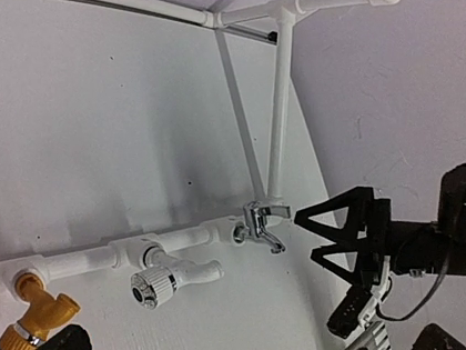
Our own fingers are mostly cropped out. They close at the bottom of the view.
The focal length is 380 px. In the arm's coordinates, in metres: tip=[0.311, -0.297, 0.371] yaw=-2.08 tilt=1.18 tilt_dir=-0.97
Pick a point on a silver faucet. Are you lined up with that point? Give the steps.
Silver faucet: at (256, 212)
Where the gripper would land if lowered straight down: (25, 329)
Gap right in the image ≈ 0.285 m
Gap up in the image ≈ 0.195 m
Image right, in the arm's axes = (cos(yaw), sin(yaw)) = (cos(-2.08), sin(-2.08)) = (-0.487, -0.873)
Image up, in the arm's axes = (-sin(yaw), cos(yaw)) = (0.873, -0.487)
Move = gap right × image right + gap up × image up = 0.285 × (-0.487, -0.873) + 0.195 × (0.873, -0.487) = (0.031, -0.344) m
New position = tip + move = (0.311, -0.297) + (0.031, -0.344) = (0.342, -0.641) m
Length of the move = √(0.031² + (-0.344)²) = 0.345 m
Lined up (within 0.02 m)? 0.345 ≥ 0.02, so no
